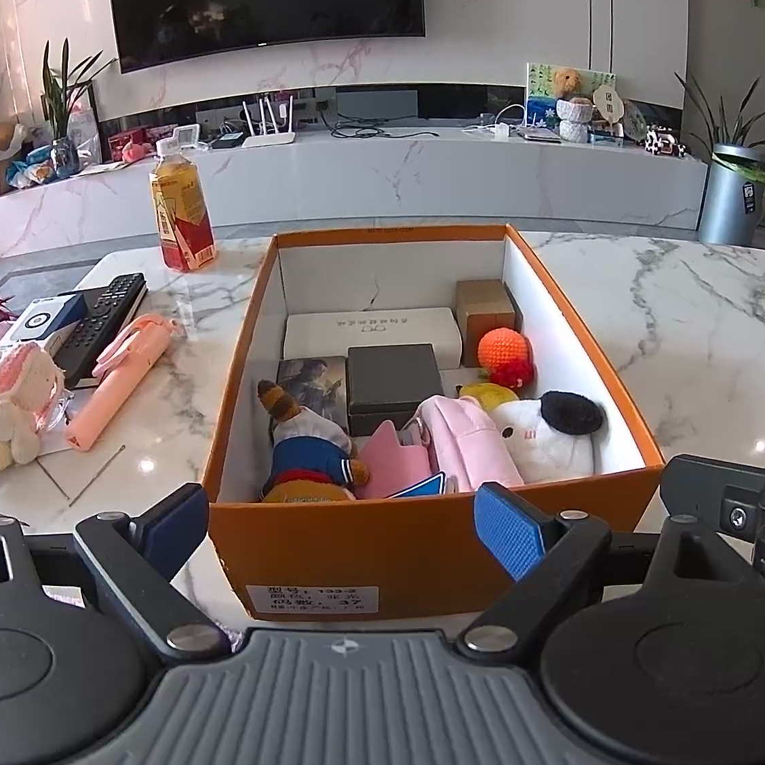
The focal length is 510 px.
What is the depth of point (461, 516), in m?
0.208
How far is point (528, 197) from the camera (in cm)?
176.8
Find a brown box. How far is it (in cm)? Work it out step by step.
Location: (483, 306)
Edges: (458, 325), (514, 316)
Size in pixels = √((514 − 458)² + (325 − 316)²) = 57 px
True size ≈ 5.0 cm
Distance from the camera = focal length × true size / size in pixels = 510 × 5.0 / 57 = 44.7 cm
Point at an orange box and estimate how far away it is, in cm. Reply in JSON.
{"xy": [389, 557], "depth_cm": 22.5}
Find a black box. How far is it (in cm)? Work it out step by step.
Location: (389, 380)
Edges: (348, 392), (442, 387)
Size in pixels = √((442 − 348)² + (392 − 387)²) = 94 px
True size ≈ 7.2 cm
Distance from the camera = focal length × true size / size in pixels = 510 × 7.2 / 94 = 39.1 cm
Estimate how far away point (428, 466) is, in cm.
27.7
